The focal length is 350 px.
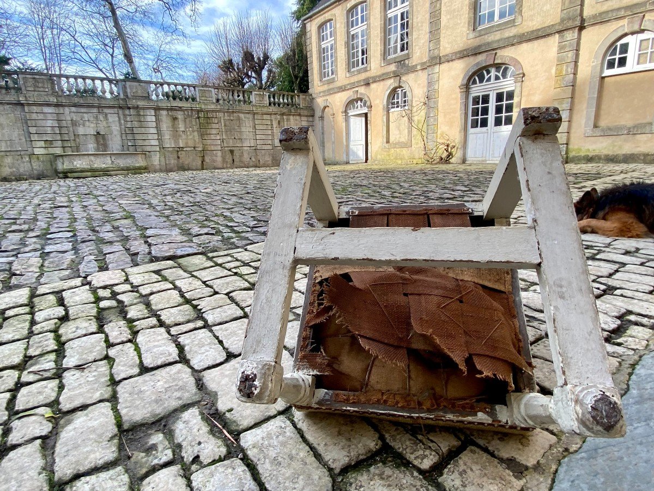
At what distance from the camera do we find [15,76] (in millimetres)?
13938

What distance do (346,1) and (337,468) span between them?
2074cm

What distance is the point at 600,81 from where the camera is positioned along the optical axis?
10148 millimetres

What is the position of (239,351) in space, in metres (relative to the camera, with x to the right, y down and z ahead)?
(-0.46, 0.56, 1.84)

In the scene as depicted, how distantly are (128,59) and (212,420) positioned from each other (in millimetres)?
25705

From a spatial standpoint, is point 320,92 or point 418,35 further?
point 320,92

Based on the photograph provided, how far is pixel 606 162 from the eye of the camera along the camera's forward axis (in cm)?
1035

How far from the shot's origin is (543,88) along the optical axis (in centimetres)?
1130

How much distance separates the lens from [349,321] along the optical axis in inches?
45.5

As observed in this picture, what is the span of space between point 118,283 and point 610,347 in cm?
329

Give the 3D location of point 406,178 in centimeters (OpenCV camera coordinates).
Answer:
(221, -184, 966)

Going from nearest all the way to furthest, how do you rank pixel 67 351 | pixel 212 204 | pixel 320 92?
pixel 67 351 < pixel 212 204 < pixel 320 92

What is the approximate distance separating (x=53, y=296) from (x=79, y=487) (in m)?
2.00

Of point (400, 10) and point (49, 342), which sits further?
point (400, 10)

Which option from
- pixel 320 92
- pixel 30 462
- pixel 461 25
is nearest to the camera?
pixel 30 462

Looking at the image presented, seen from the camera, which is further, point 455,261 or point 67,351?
point 67,351

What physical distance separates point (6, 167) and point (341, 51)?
16043 millimetres

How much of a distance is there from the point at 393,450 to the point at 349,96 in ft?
63.5

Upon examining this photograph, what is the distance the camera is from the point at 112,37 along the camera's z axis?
21047mm

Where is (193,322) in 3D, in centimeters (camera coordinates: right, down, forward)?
(-83, 48, 219)

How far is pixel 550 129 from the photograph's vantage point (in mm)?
977

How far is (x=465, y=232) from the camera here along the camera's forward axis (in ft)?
2.94

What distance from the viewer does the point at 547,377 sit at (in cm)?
150
